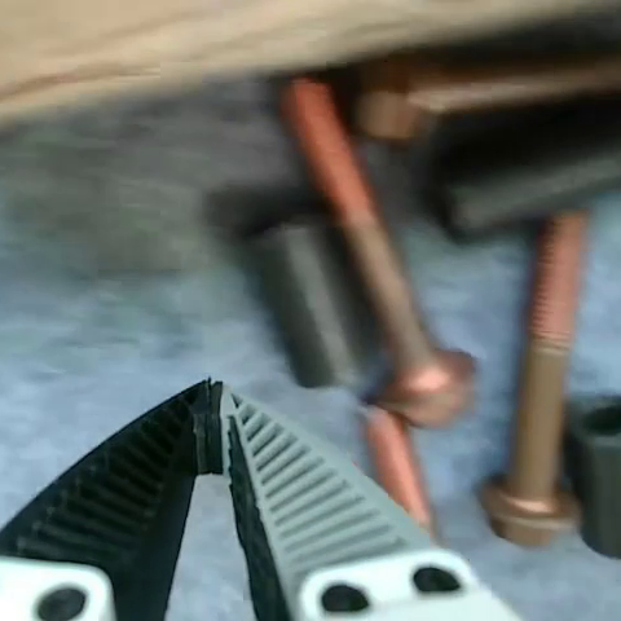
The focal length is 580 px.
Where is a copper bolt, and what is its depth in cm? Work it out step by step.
Position in the image: (529, 507)
Opposite edges: (528, 545), (537, 264)
Size in the image = sqrt((537 - 528)**2 + (545 - 264)**2) = 281 px
True size ~ 6.0 cm
Distance = focal length * true size / size in the image = 580 * 6.0 / 281 = 12.4 cm
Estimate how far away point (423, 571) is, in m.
0.075
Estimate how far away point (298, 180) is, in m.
0.113
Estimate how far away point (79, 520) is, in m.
0.087
